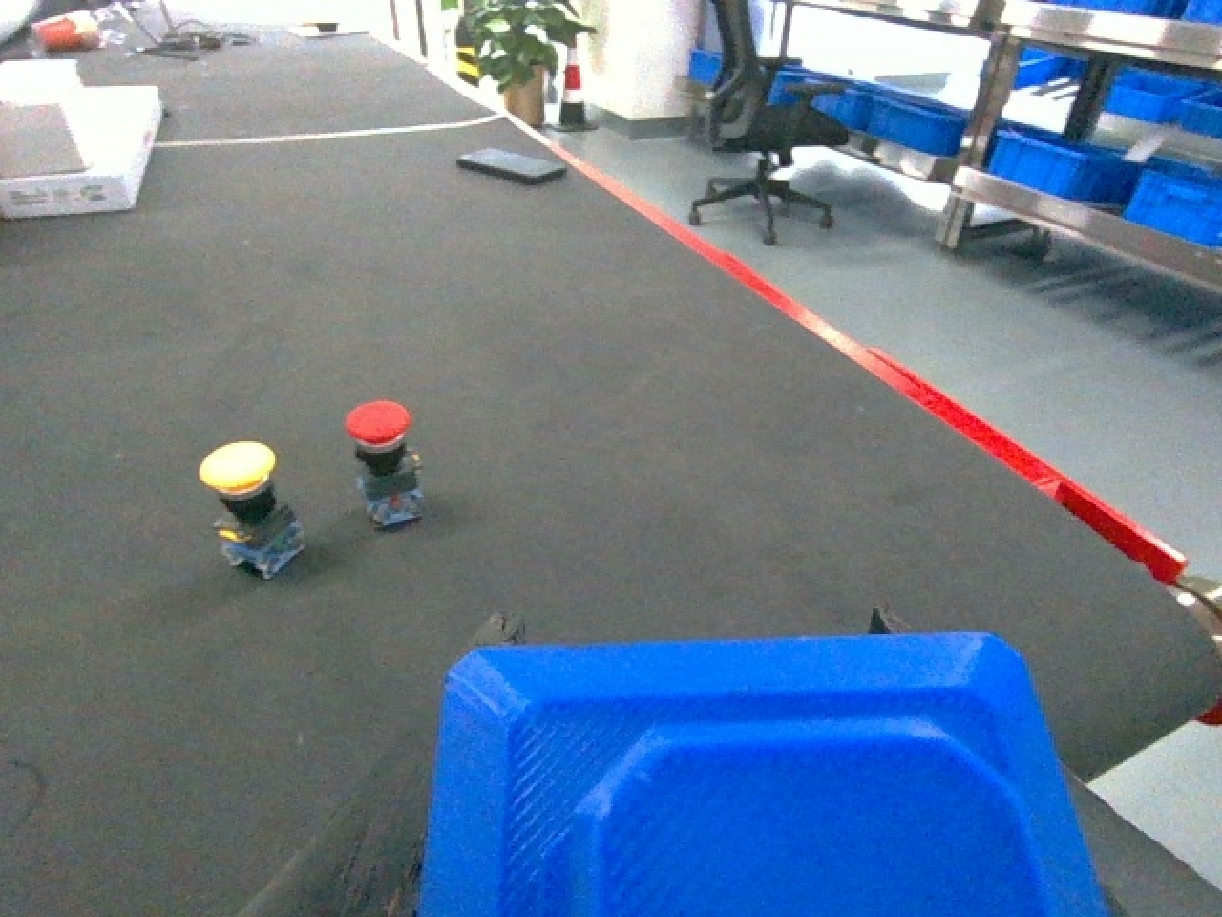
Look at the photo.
Question: Estimate the width of the yellow-capped button: is it below 0.023 m? True or false?
Answer: false

Question: In image coordinates, must the white box @ x=121, y=125 move up or down to reach the yellow-capped button?
Answer: down

Question: What is the depth of the yellow-capped button relative to the white box @ x=121, y=125, as seen from the camera: farther or closer?
Answer: closer

